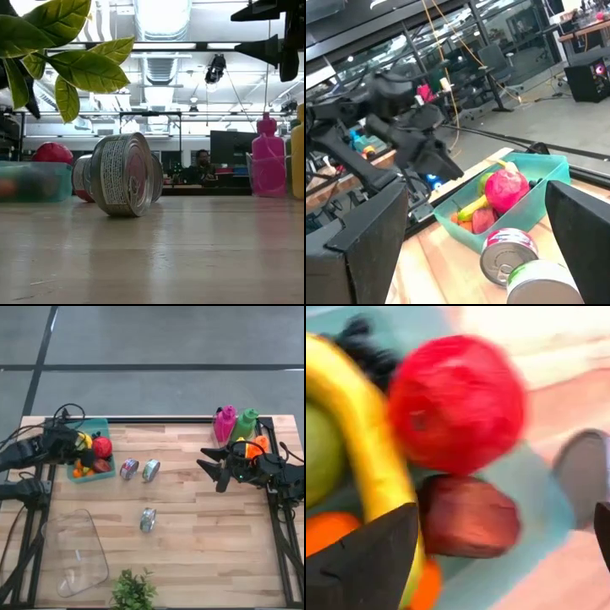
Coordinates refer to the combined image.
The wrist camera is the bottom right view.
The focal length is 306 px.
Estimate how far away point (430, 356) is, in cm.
15.9
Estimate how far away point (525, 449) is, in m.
0.29
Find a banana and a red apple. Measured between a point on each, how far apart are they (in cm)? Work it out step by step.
Banana: at (343, 396), depth ≈ 17.3 cm
Red apple: at (455, 402), depth ≈ 15.3 cm
Offset in the image plane ≈ 6.6 cm
Depth offset = 17.3 - 15.3 = 2.0 cm
Straight-line distance = √(offset in the image plane² + depth offset²) = √(6.6² + 2.0²) = 6.9 cm
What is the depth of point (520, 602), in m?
0.26
